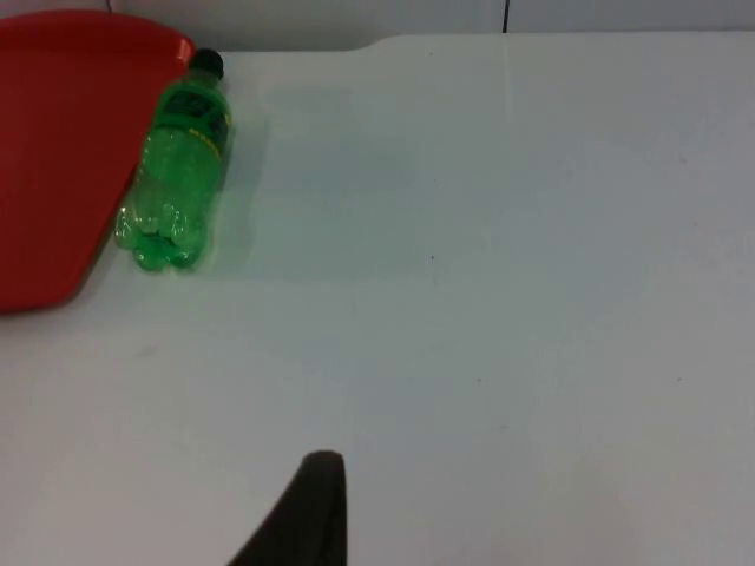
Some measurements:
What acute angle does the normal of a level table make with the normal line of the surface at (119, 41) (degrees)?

Around 66 degrees.

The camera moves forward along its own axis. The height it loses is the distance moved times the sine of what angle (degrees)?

Around 48 degrees.

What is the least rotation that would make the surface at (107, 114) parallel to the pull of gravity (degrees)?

Around 89 degrees.

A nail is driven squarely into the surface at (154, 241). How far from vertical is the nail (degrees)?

Around 85 degrees.

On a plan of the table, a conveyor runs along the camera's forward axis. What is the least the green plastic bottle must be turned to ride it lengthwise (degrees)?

Around 8 degrees.

